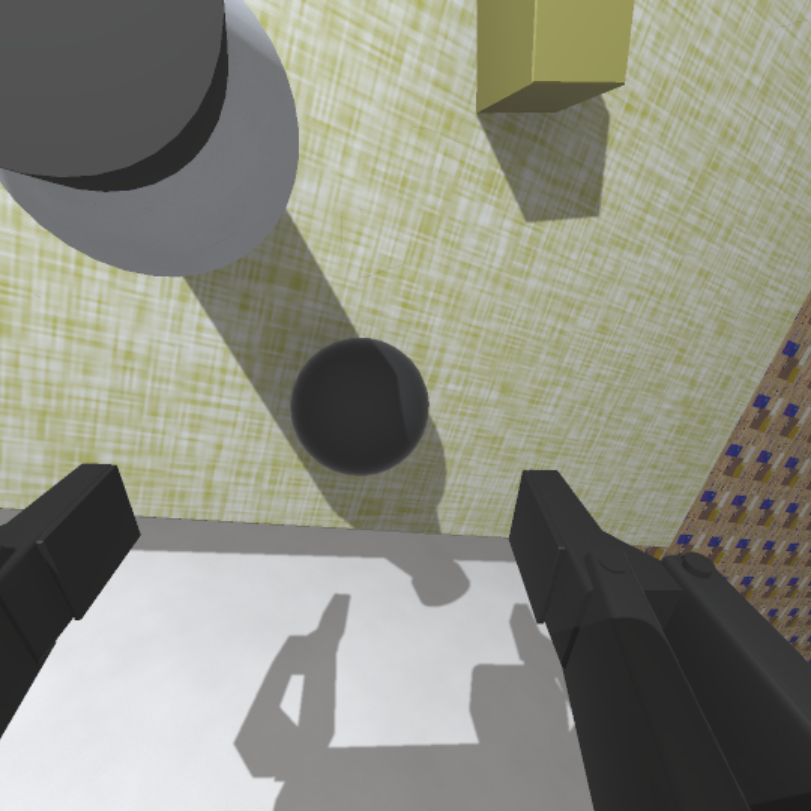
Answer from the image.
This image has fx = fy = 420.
Lateral offset, tool tip to the cube at (548, 53)? A rough figure will do. Say it as you would aloud.
=> right eight centimetres
In this wrist-cam shot, is the spot at pixel (628, 81) on the left or the right side of the fingers?
=> right
For alignment with the cube at (548, 53), how much vertical motion in the tool frame does the gripper need? A rough figure will do. Say it as you would aloud.
=> up twelve centimetres
lateral/vertical alignment correction for the spot at pixel (654, 292)
A rough figure will do. Say it as you would aloud.
=> right nineteen centimetres, up one centimetre
Sideways move to line up with the spot at pixel (539, 678), please. A rough figure will do. Say it as you would aloud.
=> right twelve centimetres
